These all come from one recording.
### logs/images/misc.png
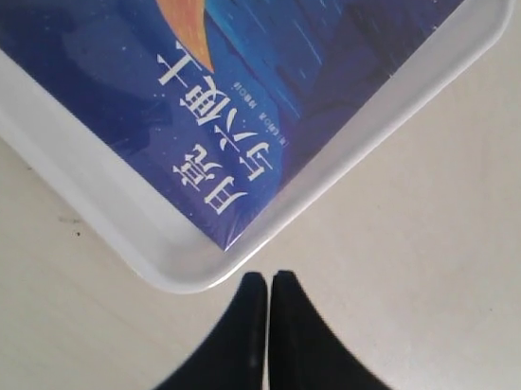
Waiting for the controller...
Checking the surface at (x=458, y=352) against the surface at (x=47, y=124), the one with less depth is the surface at (x=47, y=124).
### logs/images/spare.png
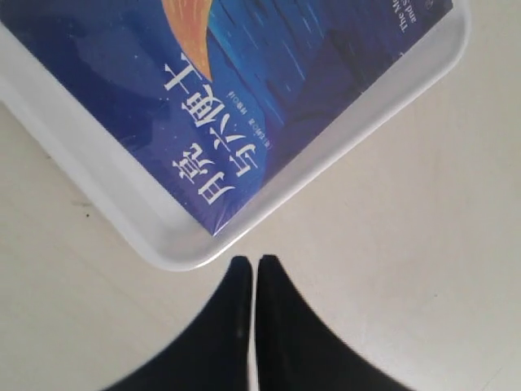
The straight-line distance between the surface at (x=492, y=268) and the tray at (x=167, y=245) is thirty-four centimetres.
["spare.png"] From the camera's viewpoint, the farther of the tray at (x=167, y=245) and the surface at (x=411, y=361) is the surface at (x=411, y=361).
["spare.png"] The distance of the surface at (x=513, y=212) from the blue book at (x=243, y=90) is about thirty-two centimetres.
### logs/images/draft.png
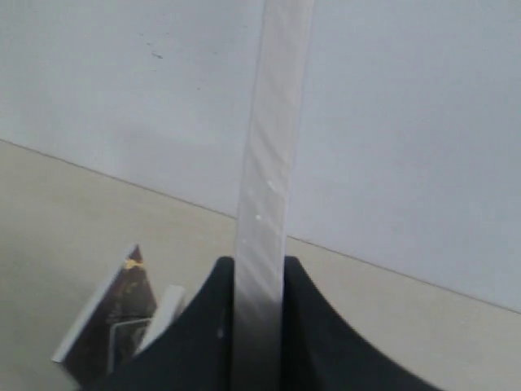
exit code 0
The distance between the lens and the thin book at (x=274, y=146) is nine centimetres.
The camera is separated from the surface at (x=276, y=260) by nine centimetres.
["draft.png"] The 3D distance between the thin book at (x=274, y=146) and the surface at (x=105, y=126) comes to seventy-four centimetres.
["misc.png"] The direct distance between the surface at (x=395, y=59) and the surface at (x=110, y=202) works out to sixteen centimetres.
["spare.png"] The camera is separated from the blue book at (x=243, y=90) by twenty-two centimetres.
